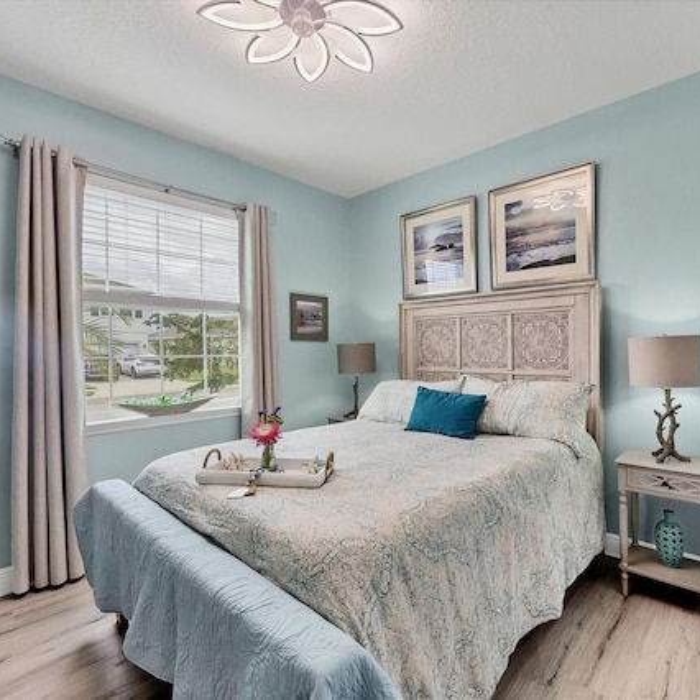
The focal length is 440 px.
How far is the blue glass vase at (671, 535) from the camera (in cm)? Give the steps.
Opposite edges: (669, 509), (669, 567)
True size ≈ 29.7 cm
Apparent size = 567 − 509 = 58 px
Depth = focal length × true size ÷ apparent size = 440 × 29.7 ÷ 58 = 225.3 cm
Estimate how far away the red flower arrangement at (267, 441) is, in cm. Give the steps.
Opposite edges: (277, 406), (265, 470)
True size ≈ 27.2 cm
Apparent size = √((277 − 265)² + (470 − 406)²) = 65 px
Depth = focal length × true size ÷ apparent size = 440 × 27.2 ÷ 65 = 184.1 cm
